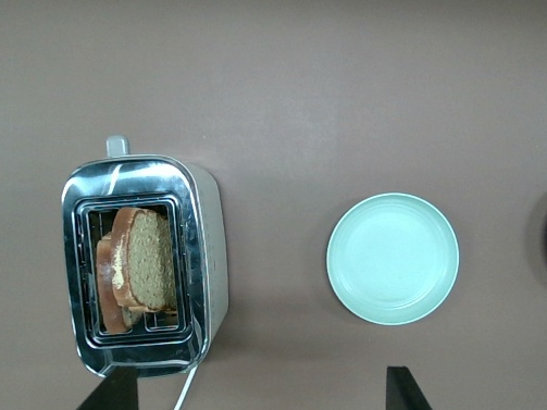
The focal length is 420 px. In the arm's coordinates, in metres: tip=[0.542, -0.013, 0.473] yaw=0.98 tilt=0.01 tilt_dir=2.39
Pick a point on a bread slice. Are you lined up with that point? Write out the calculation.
Bread slice: pixel (141, 244)
Where the gripper would land: (282, 231)
Error right in the image: about -0.142 m
Error up in the image: about 0.013 m, ignoring height (the point only appears below the landing spot because of the viewpoint)
Image right, in the arm's axes = (cos(yaw), sin(yaw)) = (cos(0.98), sin(0.98)) = (0.557, 0.830)
Image up, in the arm's axes = (-sin(yaw), cos(yaw)) = (-0.830, 0.557)
Move = error right * image right + error up * image up = -0.142 * (0.557, 0.830) + 0.013 * (-0.830, 0.557) = (-0.090, -0.111) m
Target = tip + move = (0.542, -0.013) + (-0.090, -0.111) = (0.452, -0.124) m
Length of the move = sqrt((-0.090)^2 + (-0.111)^2) = 0.143 m
Lined up (within 0.02 m)? 0.143 >= 0.02, so no
